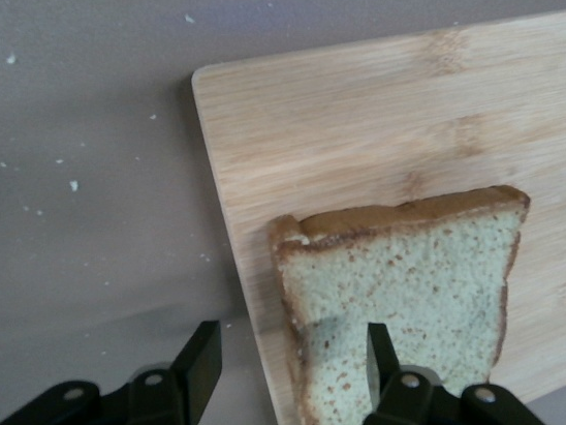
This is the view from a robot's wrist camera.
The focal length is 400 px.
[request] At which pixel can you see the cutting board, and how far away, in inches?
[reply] x=404, y=113, 6 inches
